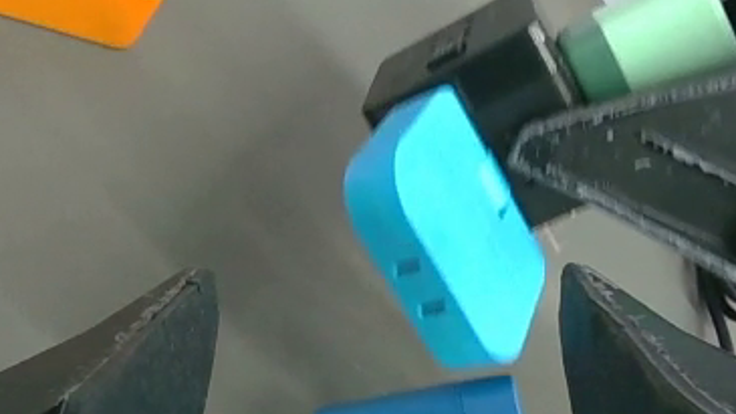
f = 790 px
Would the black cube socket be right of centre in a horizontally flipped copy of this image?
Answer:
No
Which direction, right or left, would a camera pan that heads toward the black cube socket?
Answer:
Right
